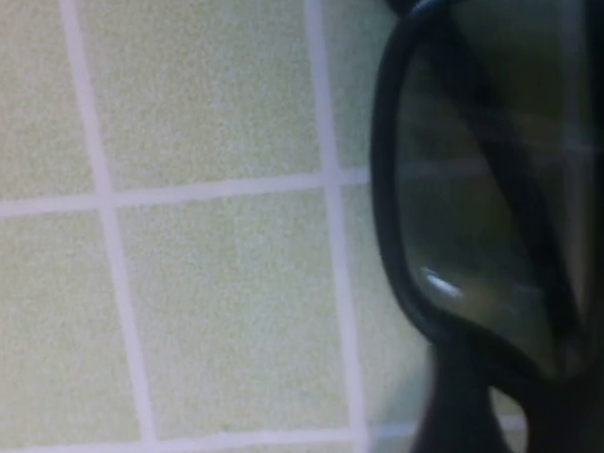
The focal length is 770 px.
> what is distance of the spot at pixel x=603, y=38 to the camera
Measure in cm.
12.7 cm.
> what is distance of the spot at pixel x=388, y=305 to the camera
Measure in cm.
14.4 cm.
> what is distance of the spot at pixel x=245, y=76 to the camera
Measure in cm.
13.9 cm.
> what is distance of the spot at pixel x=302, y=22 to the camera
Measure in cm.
13.6 cm.
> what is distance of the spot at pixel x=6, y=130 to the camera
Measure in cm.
14.5 cm.
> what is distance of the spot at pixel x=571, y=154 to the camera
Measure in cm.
13.2 cm.
